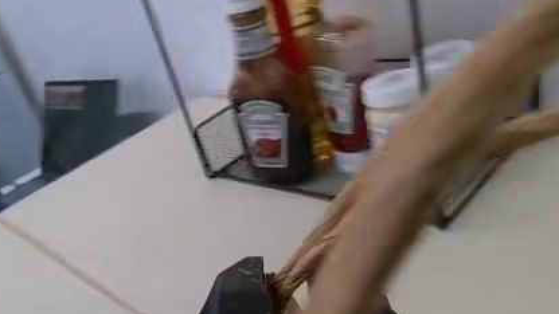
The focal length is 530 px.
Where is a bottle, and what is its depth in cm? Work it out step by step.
Location: (266, 89)
Endpoints: (231, 97), (297, 76)
Span in the image = √((297 − 231)² + (97 − 76)²) = 69 px
Real span ≈ 7.4 cm
Distance = focal length × real span ÷ span in the image = 530 × 7.4 ÷ 69 = 56.8 cm
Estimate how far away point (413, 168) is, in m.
0.072
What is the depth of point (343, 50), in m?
0.495
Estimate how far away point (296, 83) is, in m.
0.529
